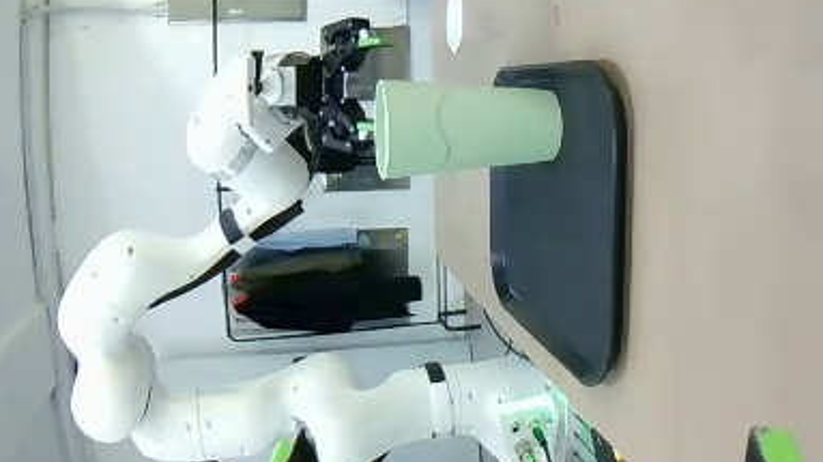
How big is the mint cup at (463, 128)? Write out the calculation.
True size ≈ 16.4 cm
Opposite edges: (374, 128), (561, 128)
Size in the image = 561 - 374 = 187 px
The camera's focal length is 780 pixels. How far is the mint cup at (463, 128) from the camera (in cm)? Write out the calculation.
Depth = focal length * true size / size in the image = 780 * 16.4 / 187 = 68.4 cm
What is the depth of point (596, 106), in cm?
60.3
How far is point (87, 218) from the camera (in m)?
4.046
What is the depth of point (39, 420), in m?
3.657
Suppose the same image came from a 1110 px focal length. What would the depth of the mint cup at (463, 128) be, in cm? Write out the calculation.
Depth = focal length * true size / size in the image = 1110 * 16.4 / 187 = 97.3 cm
